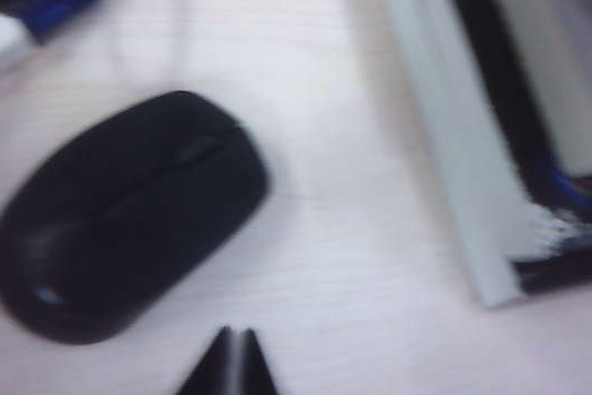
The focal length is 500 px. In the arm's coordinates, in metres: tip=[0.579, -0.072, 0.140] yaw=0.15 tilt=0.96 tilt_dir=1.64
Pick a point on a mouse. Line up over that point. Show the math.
Mouse: at (129, 211)
Spot straight below the gripper: (226, 354)
Gap right in the image ≈ -0.035 m
Gap up in the image ≈ 0.039 m
Image right, in the arm's axes = (cos(yaw), sin(yaw)) = (cos(0.15), sin(0.15)) = (0.989, 0.149)
Image up, in the arm's axes = (-sin(yaw), cos(yaw)) = (-0.149, 0.989)
Move = gap right × image right + gap up × image up = -0.035 × (0.989, 0.149) + 0.039 × (-0.149, 0.989) = (-0.040, 0.033) m
New position = tip + move = (0.579, -0.072) + (-0.040, 0.033) = (0.539, -0.039) m
Length of the move = √((-0.040)² + 0.033²) = 0.052 m
Lined up before the move (within 0.02 m)? 0.052 ≥ 0.02, so no
